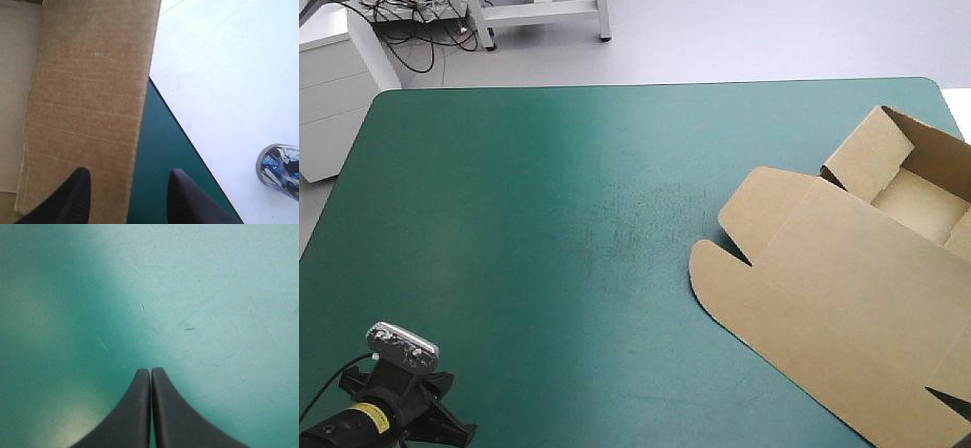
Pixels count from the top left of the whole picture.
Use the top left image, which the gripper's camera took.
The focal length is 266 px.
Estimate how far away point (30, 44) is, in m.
0.246
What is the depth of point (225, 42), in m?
0.288
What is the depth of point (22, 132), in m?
0.253
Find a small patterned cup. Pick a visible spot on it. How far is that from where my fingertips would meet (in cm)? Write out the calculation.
Where the fingertips would meet: at (129, 187), depth ≈ 12.2 cm
Small patterned cup: at (281, 165), depth ≈ 27.3 cm
Forward = object depth - fingertip depth = 27.3 - 12.2 = 15.1 cm
Right of the fingertips ≈ 15.6 cm
Down from the fingertips ≈ 1.7 cm
Total distance = sqrt(forward^2 + right^2 + down^2) = sqrt(15.1^2 + 15.6^2 + 1.7^2) = 21.8 cm
